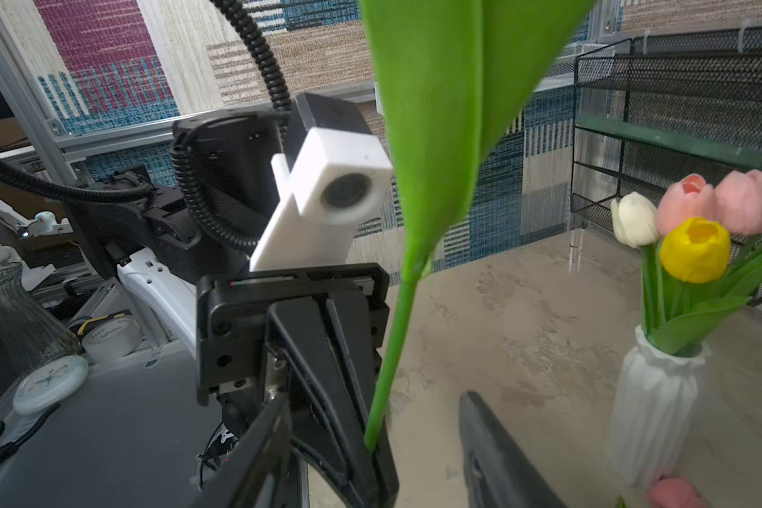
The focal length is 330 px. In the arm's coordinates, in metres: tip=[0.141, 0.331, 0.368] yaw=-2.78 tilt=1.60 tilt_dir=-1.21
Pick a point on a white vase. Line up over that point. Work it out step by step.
White vase: pixel (658, 408)
Going straight down, the gripper lands: below the picture
Gap right in the picture ≈ 0.233 m
Gap up in the picture ≈ 0.151 m
Picture right, in the arm's axes = (cos(yaw), sin(yaw)) = (cos(-2.78), sin(-2.78)) = (-0.935, -0.354)
Picture up, in the arm's axes = (-sin(yaw), cos(yaw)) = (0.354, -0.935)
Move = gap right * picture right + gap up * picture up = 0.233 * (-0.935, -0.354) + 0.151 * (0.354, -0.935) = (-0.164, -0.224) m
New position = tip + move = (0.141, 0.331) + (-0.164, -0.224) = (-0.023, 0.107) m
Length of the move = sqrt((-0.164)^2 + (-0.224)^2) = 0.278 m
Lined up to begin with (within 0.02 m)? 0.278 >= 0.02, so no
